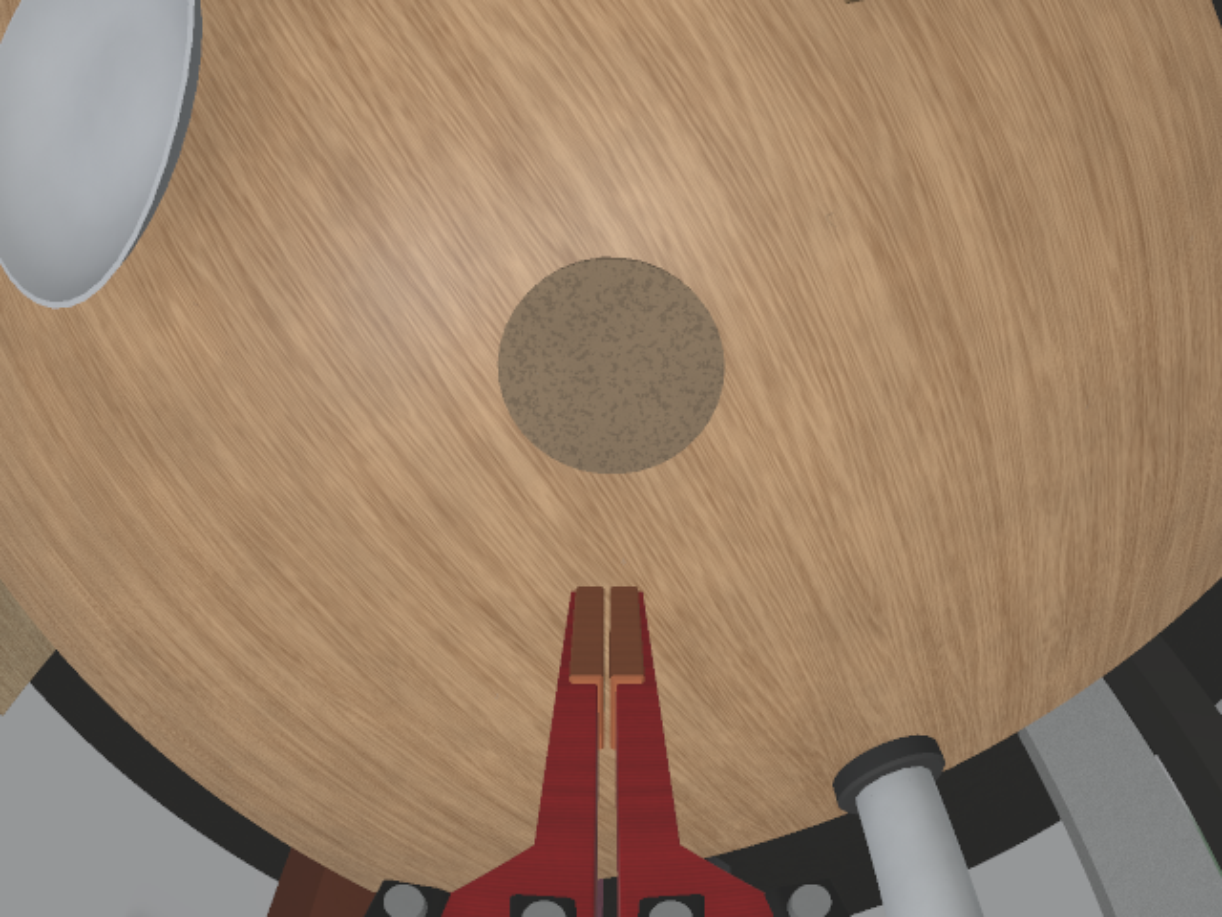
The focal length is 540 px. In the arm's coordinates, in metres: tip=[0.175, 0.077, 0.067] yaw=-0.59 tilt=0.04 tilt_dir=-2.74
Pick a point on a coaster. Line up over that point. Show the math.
Coaster: pixel (611, 365)
Going straight down, the gripper lands at: (614, 404)
Offset right in the image: about -0.001 m
Offset up in the image: about 0.015 m
Image right, in the arm's axes = (cos(yaw), sin(yaw)) = (cos(-0.59), sin(-0.59)) = (0.831, -0.556)
Image up, in the arm's axes = (-sin(yaw), cos(yaw)) = (0.556, 0.831)
Move = offset right * image right + offset up * image up = -0.001 * (0.831, -0.556) + 0.015 * (0.556, 0.831) = (0.008, 0.013) m
Target = tip + move = (0.175, 0.077) + (0.008, 0.013) = (0.183, 0.090) m
Length of the move = sqrt(0.008^2 + 0.013^2) = 0.015 m
Lined up before the move (within 0.02 m)? 0.015 < 0.02, so yes
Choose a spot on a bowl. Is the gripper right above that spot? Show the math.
Bowl: pixel (111, 146)
Going straight down, the gripper lands at: (614, 404)
Offset right in the image: about -0.237 m
Offset up in the image: about 0.140 m
Image right, in the arm's axes = (cos(yaw), sin(yaw)) = (cos(-0.59), sin(-0.59)) = (0.831, -0.556)
Image up, in the arm's axes = (-sin(yaw), cos(yaw)) = (0.556, 0.831)
Move = offset right * image right + offset up * image up = -0.237 * (0.831, -0.556) + 0.140 * (0.556, 0.831) = (-0.119, 0.248) m
Target = tip + move = (0.175, 0.077) + (-0.119, 0.248) = (0.056, 0.325) m
Length of the move = sqrt((-0.119)^2 + 0.248^2) = 0.275 m
Lined up (within 0.02 m)? 0.275 >= 0.02, so no
